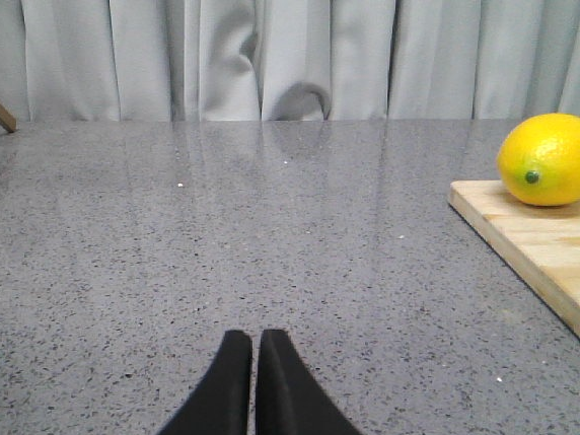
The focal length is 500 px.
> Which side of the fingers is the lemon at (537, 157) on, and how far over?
About 18.9cm right.
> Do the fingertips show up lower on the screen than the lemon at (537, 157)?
Yes.
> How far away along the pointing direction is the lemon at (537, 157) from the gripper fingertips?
The lemon at (537, 157): 22.7cm.
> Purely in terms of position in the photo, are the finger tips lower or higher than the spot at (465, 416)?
In the photo, the finger tips appear higher than the spot at (465, 416).
